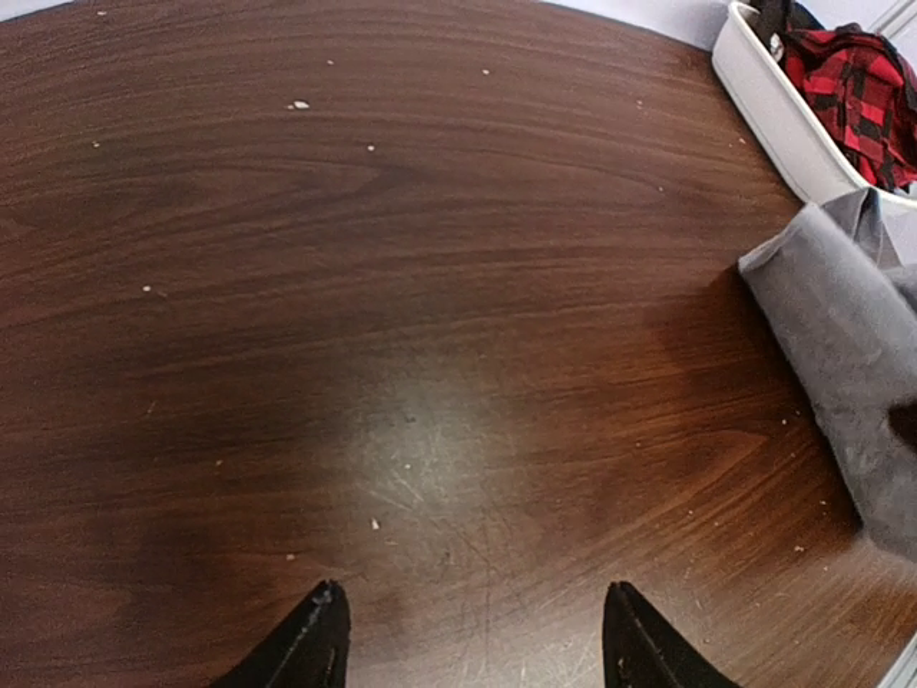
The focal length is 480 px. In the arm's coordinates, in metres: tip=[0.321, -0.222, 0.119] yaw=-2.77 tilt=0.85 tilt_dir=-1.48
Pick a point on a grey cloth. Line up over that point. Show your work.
Grey cloth: pixel (841, 323)
Going straight down, the gripper lands at: (397, 574)
Gap right in the picture: about 0.247 m
Gap up in the picture: about 0.125 m
Picture right, in the arm's axes = (cos(yaw), sin(yaw)) = (cos(-2.77), sin(-2.77)) = (-0.932, -0.363)
Picture up, in the arm's axes = (-sin(yaw), cos(yaw)) = (0.363, -0.932)
Move = gap right * picture right + gap up * picture up = 0.247 * (-0.932, -0.363) + 0.125 * (0.363, -0.932) = (-0.185, -0.206) m
Target = tip + move = (0.321, -0.222) + (-0.185, -0.206) = (0.136, -0.428) m
Distance to move = sqrt((-0.185)^2 + (-0.206)^2) = 0.277 m
Lined up before moving (within 0.02 m)? 0.277 >= 0.02, so no
